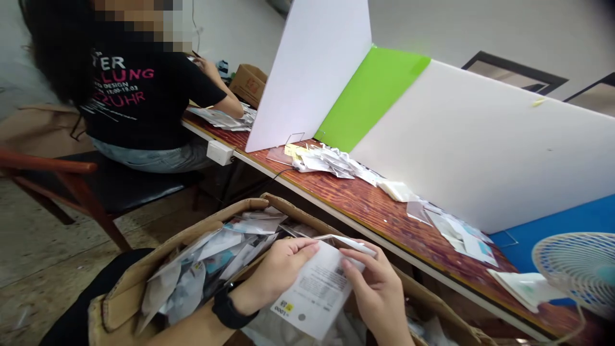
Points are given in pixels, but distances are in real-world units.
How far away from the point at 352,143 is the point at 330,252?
0.776 meters

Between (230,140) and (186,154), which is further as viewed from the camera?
(186,154)

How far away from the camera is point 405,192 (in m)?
0.702

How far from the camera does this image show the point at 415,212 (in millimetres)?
643

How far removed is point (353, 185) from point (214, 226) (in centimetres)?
52.1

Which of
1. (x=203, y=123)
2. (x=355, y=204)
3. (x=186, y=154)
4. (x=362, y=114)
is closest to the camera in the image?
(x=355, y=204)

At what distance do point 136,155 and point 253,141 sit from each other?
1.530 feet

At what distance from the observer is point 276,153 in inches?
23.75

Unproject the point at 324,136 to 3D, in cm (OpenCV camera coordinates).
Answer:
(15.1, -30.2, 95.1)

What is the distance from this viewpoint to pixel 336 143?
91.3 cm

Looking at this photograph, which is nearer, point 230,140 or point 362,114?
point 230,140

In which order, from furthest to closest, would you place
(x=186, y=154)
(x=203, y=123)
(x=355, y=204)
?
1. (x=186, y=154)
2. (x=203, y=123)
3. (x=355, y=204)

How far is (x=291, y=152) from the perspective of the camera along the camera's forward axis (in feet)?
2.199

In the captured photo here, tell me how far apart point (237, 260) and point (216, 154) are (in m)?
0.423

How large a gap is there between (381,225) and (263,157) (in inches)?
19.02

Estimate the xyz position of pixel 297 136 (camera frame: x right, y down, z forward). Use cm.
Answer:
(-1.5, -23.9, 76.0)

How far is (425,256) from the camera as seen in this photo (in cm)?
41.9

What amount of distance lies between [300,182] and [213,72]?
68.7 centimetres

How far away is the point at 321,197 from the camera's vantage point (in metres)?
0.475

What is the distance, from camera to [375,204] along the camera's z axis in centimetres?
56.6

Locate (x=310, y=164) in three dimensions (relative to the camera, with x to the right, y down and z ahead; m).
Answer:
(0.037, -0.039, 0.540)

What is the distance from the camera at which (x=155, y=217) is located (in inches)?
35.45

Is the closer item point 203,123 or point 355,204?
point 355,204
